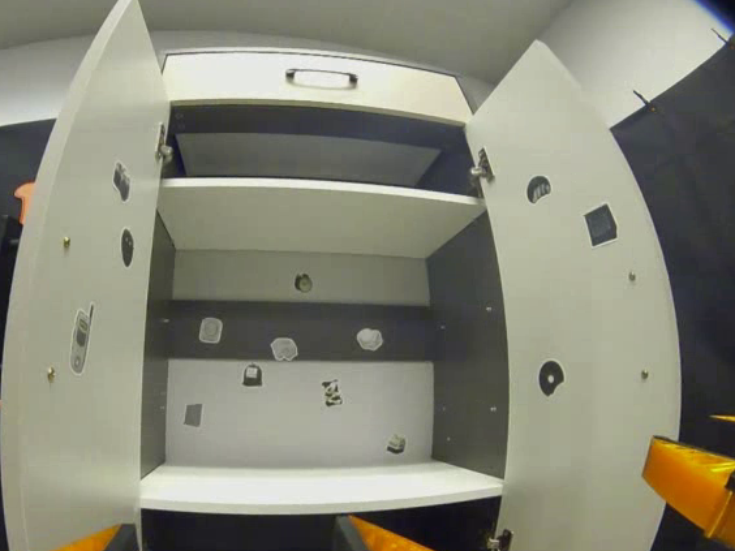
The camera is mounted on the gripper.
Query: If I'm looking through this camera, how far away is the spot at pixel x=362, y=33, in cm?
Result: 190.1 cm
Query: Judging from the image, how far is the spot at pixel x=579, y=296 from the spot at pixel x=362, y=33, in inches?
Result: 83.0 in
